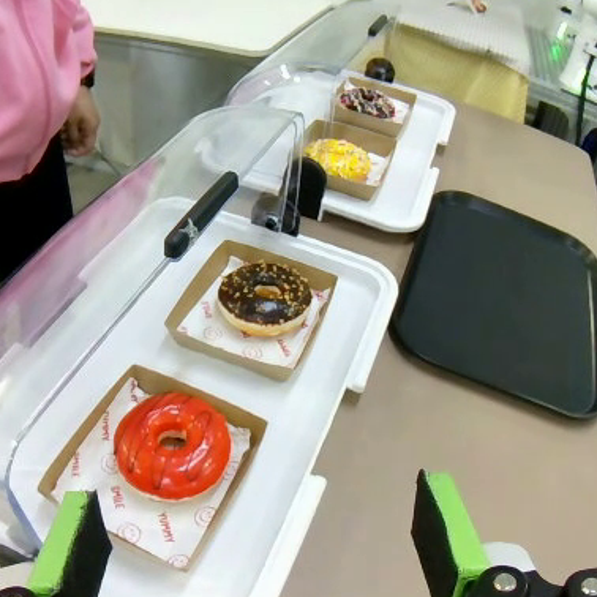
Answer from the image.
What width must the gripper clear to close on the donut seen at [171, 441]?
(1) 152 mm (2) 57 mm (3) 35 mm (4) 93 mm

(4) 93 mm

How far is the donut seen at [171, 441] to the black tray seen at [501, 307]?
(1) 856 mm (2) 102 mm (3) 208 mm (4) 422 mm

(4) 422 mm

